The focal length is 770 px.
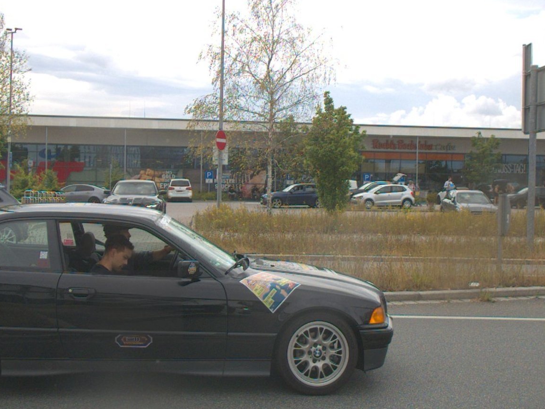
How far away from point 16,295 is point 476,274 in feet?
23.4

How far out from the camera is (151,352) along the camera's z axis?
18.3 ft

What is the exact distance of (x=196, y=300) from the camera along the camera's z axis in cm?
568

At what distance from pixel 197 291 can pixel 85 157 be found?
6405cm

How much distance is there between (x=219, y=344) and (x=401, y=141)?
224ft

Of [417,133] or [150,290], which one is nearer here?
[150,290]

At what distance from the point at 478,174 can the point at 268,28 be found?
45480 mm

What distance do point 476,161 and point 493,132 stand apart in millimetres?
3809

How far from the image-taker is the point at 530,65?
18402 mm

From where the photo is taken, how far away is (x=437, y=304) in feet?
32.3

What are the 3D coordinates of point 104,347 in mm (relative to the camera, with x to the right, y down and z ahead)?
(-1198, 972, 5446)

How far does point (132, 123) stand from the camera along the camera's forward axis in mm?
63659

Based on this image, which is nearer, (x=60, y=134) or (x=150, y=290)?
(x=150, y=290)

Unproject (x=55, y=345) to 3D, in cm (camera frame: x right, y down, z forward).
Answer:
(-155, 96, 547)

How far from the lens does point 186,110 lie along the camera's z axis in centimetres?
2415

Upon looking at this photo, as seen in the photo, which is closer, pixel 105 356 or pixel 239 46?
pixel 105 356

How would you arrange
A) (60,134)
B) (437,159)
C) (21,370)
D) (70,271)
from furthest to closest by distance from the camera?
1. (437,159)
2. (60,134)
3. (70,271)
4. (21,370)

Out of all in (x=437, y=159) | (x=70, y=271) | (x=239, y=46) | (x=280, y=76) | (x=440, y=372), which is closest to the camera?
(x=70, y=271)

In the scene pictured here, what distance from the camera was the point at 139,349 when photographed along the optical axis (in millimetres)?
5537

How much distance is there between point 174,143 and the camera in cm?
6873

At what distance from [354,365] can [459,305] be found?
11.4 ft

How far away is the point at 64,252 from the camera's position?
20.2ft

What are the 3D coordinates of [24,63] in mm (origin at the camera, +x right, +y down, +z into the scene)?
(-8022, -4344, 24578)
